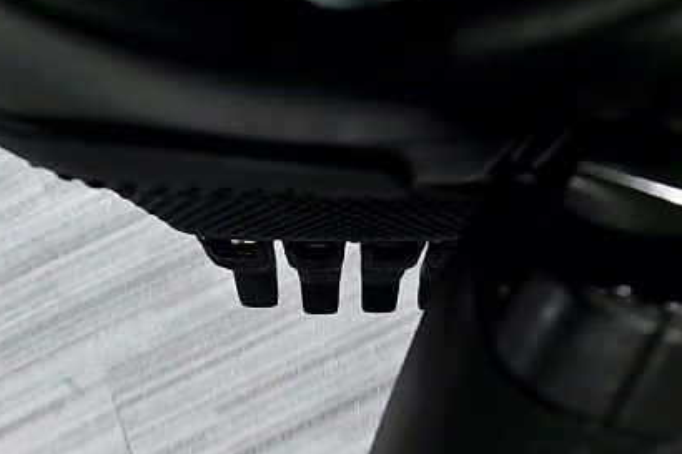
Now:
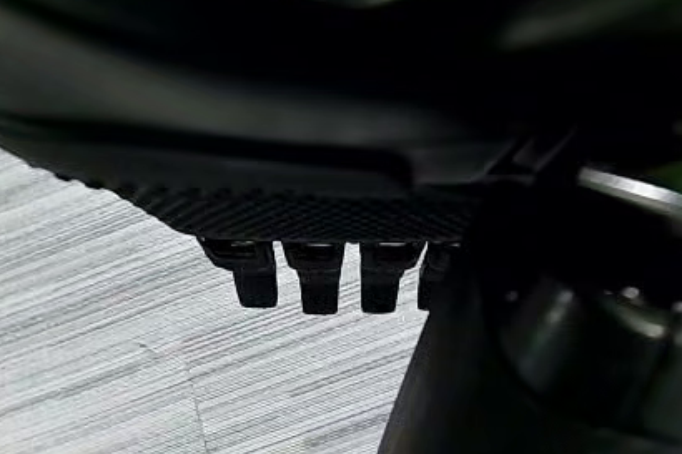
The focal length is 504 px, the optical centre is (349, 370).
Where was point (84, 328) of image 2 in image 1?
[6, 370]
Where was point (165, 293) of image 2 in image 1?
[86, 326]
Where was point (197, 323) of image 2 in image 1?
[120, 352]
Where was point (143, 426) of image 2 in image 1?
out of view
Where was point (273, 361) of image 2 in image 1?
[198, 381]
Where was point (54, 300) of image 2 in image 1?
out of view
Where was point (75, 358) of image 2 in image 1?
out of view
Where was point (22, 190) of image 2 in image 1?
out of view
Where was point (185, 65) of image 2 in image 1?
on the gripper
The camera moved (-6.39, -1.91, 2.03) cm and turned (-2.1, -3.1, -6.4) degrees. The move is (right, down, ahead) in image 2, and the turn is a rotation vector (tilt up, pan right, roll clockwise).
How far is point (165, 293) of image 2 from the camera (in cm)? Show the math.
Same point in image 1: (86, 326)
Lens distortion: small
Without the rotation = (86, 326) rotated by (2.1, 3.1, 6.4) degrees = (126, 282)
Shift in x = 126 - 165 = -39 px
Pixels from centre = 126 - 349 = -223 px
Depth = (focal length · move right - pixels from centre · move ahead) / shift = (504 · (-6.39) - (-223) · 2.03) / (-39) = (-3220.56 - (-452.69)) / (-39) = -2767.87 / (-39) = 71.0 cm
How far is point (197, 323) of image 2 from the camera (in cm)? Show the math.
Same point in image 1: (120, 352)
Lens distortion: small
Without the rotation = (120, 352) rotated by (2.1, 3.1, 6.4) degrees = (156, 311)
Shift in x = 156 - 197 = -41 px
Pixels from centre = 156 - 349 = -193 px
Depth = (focal length · move right - pixels from centre · move ahead) / shift = (504 · (-6.39) - (-193) · 2.03) / (-41) = (-3220.56 - (-391.79)) / (-41) = -2828.77 / (-41) = 69.0 cm
